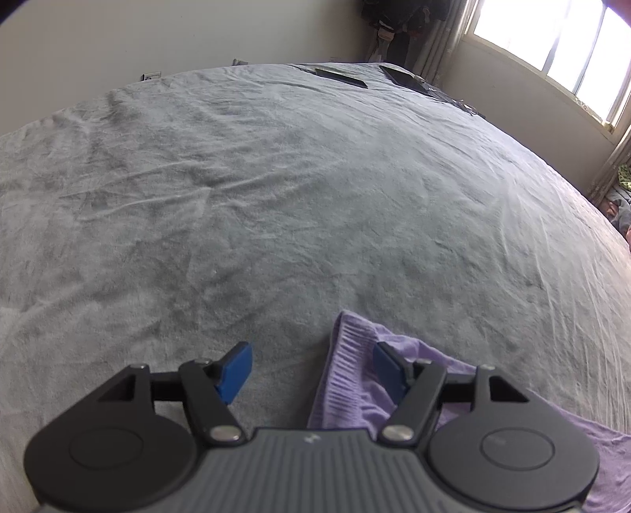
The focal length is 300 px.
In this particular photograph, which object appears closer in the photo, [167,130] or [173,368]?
[173,368]

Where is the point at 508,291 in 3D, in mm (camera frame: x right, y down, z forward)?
(217, 15, 273)

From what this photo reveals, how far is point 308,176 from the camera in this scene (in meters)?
0.31

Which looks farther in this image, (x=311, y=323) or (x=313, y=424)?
(x=311, y=323)

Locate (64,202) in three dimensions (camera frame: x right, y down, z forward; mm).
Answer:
(-256, -78, 218)

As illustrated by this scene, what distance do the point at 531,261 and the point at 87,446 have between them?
0.46 m

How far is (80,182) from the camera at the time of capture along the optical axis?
0.787 ft

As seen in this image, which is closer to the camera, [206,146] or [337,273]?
[337,273]

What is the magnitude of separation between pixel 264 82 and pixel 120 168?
1.405 ft

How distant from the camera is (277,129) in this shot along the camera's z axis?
0.38 metres

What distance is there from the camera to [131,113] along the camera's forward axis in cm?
34.1

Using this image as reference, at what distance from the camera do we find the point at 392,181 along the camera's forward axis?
1.158 ft

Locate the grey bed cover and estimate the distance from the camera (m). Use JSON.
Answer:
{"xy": [275, 197], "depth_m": 0.278}

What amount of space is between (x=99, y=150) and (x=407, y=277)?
39.2 centimetres

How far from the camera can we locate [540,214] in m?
0.47

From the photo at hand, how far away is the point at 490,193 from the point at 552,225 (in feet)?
0.66

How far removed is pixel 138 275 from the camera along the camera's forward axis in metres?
0.19

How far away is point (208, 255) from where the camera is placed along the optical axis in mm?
216
